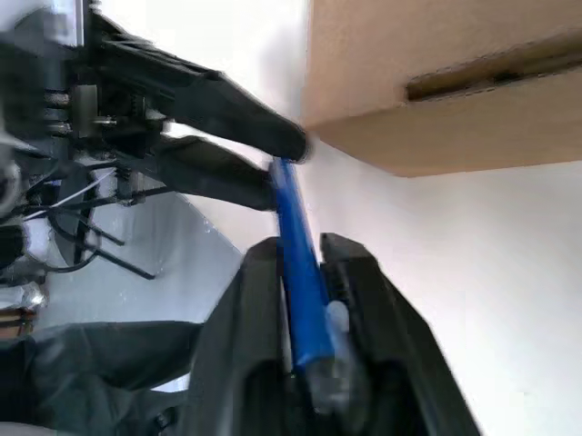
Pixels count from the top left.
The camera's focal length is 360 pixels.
Compute the depth of the surface at x=422, y=110 in camera coordinates. (Unit: centimeters) Reply in plain English.
Answer: Measured from the camera, the surface at x=422, y=110 is 8.5 cm away.
In this picture, how far from the camera is the surface at x=285, y=241, in centimeters? Reply in plain English.
Answer: The camera's distance to the surface at x=285, y=241 comes out to 8.9 cm.
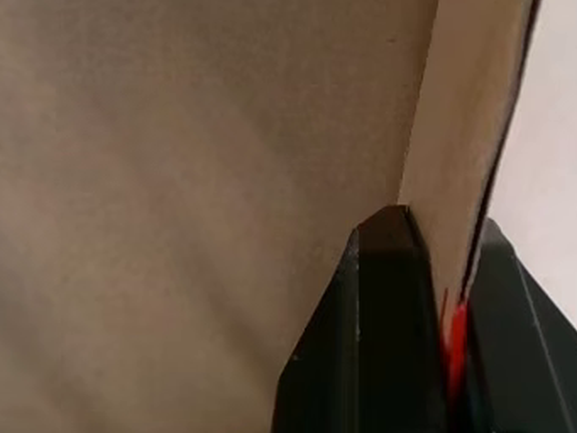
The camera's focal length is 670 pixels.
Compute the depth of the surface at x=92, y=283 in camera coordinates. (Unit: centimeters) Reply in plain English.
Answer: Measured from the camera, the surface at x=92, y=283 is 12.5 cm away.
In this picture, how far from the camera is the surface at x=408, y=31, in centimeters? Reply in plain English.
Answer: The camera's distance to the surface at x=408, y=31 comes out to 10.3 cm.
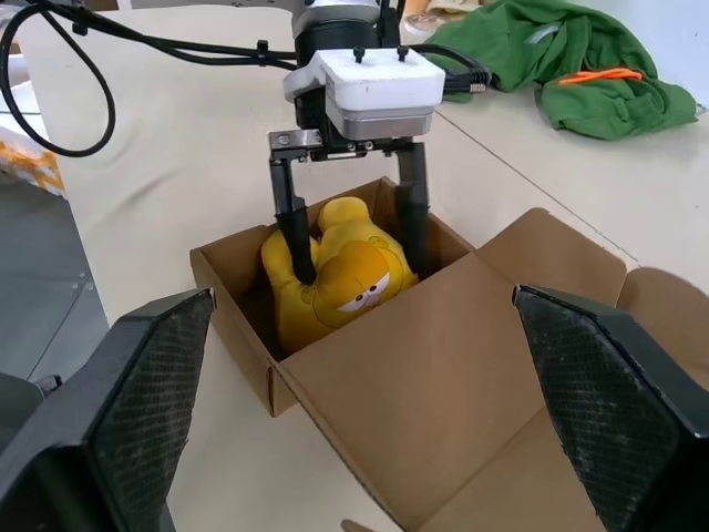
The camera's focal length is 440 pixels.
Compute the depth of the surface at x=543, y=53 in camera coordinates. (Unit: centimeters) Reply in plain English.
Answer: Measured from the camera, the surface at x=543, y=53 is 56.9 cm away.
In this picture, how far from the camera is the surface at x=661, y=109, in centimeters? Reply in plain English.
Answer: The camera's distance to the surface at x=661, y=109 comes out to 50.8 cm.
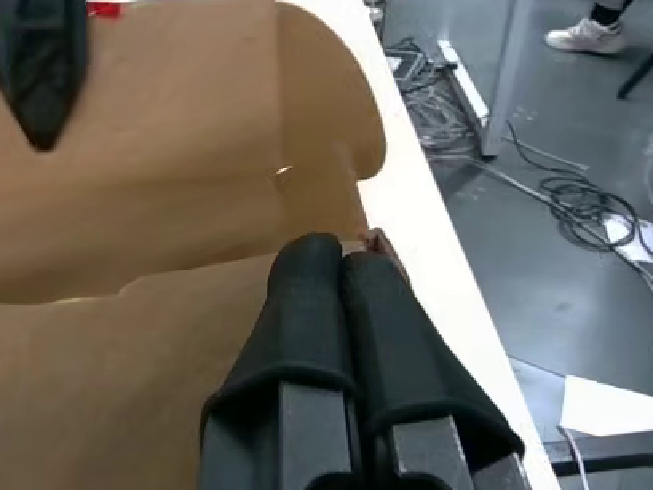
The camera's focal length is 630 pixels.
Compute the depth of the surface at x=468, y=391 in camera coordinates. (Unit: centimeters) Reply in plain English.
Answer: Measured from the camera, the surface at x=468, y=391 is 6.5 cm away.
In this picture, how far from the camera is the surface at x=217, y=157, in centimeters? Reply in plain English.
Answer: The camera's distance to the surface at x=217, y=157 comes out to 22.6 cm.
